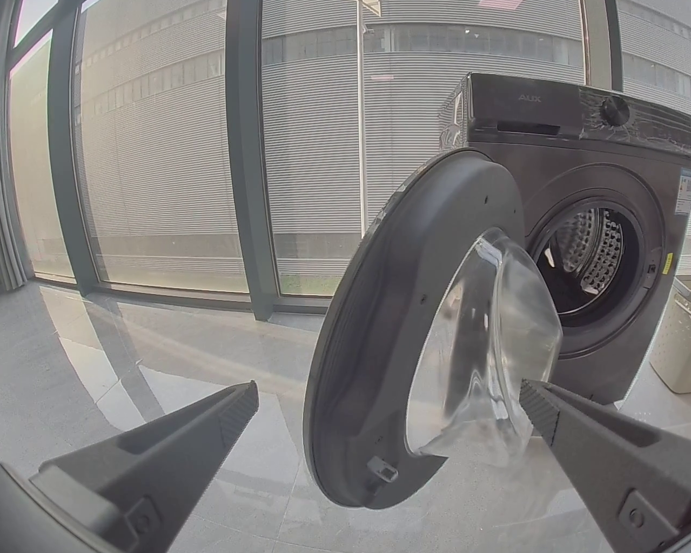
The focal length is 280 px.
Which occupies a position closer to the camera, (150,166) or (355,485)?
(355,485)

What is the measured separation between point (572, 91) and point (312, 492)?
0.97m

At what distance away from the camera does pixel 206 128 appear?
108.6cm

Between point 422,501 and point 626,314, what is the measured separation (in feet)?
2.10

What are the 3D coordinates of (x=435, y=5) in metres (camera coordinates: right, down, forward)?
(0.310, -1.020, 0.729)

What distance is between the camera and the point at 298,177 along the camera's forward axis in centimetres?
112.9

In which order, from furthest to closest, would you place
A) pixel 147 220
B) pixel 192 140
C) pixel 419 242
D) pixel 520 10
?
pixel 147 220, pixel 192 140, pixel 520 10, pixel 419 242

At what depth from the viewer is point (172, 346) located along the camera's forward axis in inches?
43.51

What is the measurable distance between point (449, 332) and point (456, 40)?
1.12 meters

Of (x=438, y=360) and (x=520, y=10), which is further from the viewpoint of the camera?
(x=520, y=10)

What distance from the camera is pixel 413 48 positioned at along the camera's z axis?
0.82 metres

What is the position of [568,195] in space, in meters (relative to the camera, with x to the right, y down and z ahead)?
(0.408, -0.141, 0.404)

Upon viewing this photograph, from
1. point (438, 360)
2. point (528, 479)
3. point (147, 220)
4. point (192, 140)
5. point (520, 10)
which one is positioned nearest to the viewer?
point (438, 360)

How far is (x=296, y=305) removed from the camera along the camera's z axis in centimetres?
130.0

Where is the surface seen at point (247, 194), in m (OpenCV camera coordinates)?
(-0.389, -0.312, 1.049)

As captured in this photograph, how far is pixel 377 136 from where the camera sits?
1.00 meters

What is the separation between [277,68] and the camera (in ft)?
3.14

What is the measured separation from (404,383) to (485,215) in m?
0.17

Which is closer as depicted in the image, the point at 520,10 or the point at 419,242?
the point at 419,242

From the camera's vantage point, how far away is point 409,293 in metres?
0.18

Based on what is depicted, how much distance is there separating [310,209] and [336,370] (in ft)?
3.50

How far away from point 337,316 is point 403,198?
0.296 ft

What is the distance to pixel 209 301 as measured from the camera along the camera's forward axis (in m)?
1.40
